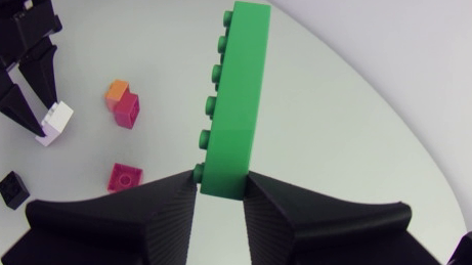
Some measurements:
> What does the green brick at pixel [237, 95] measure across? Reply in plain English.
It measures about 23 mm.
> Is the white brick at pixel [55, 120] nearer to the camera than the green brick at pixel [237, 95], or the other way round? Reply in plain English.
The green brick is nearer.
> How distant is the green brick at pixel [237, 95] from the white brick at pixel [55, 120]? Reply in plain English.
About 194 mm, straight-line.
